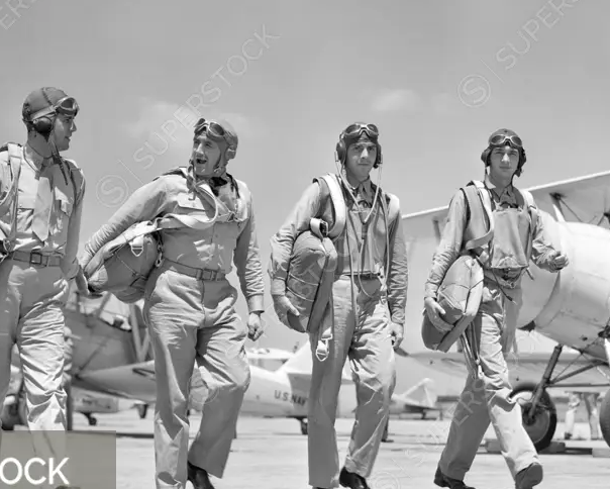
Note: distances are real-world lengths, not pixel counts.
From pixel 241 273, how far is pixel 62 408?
3.96 feet

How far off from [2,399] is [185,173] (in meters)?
1.41

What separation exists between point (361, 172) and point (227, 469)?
351 cm

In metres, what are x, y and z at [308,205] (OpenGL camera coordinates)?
(0.02, 0.21, -5.51)

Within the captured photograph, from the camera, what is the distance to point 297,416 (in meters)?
24.2

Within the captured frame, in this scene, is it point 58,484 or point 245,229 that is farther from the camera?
point 245,229

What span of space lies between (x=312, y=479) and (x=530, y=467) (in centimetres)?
111

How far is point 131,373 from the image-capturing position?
21.2 m

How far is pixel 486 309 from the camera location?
19.1ft

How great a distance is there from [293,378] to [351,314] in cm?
1869

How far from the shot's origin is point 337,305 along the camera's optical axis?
5395mm

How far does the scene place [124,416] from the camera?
59329mm

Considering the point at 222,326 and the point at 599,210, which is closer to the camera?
the point at 222,326

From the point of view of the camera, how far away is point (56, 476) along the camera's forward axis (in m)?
4.41

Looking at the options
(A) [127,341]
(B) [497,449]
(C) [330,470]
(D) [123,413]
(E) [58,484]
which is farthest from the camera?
(D) [123,413]

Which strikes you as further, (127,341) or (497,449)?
(127,341)

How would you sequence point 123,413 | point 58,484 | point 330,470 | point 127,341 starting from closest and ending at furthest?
point 58,484 < point 330,470 < point 127,341 < point 123,413

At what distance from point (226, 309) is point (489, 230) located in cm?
171

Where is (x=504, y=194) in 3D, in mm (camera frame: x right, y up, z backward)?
(1187, 298, -6161)

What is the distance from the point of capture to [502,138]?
239 inches

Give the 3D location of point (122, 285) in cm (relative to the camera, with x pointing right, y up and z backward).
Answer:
(-90, -20, -505)

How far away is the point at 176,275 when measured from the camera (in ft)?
16.4

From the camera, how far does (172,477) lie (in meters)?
4.81
